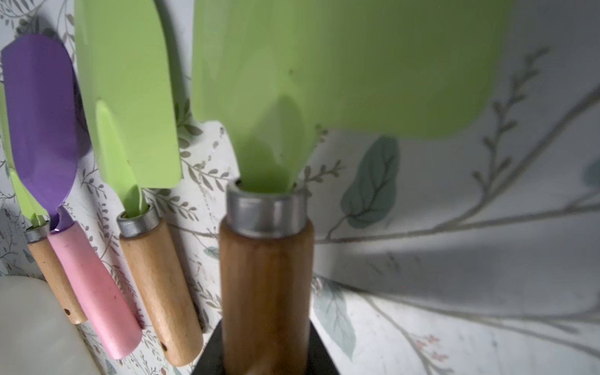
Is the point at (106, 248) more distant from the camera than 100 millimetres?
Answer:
Yes
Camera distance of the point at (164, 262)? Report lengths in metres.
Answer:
Around 0.119 metres
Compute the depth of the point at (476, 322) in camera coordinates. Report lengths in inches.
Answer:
Around 3.3 inches
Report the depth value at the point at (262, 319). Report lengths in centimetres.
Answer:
Around 6.0 centimetres
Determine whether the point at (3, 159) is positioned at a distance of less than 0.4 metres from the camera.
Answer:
Yes
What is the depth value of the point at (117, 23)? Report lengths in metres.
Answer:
Around 0.092 metres
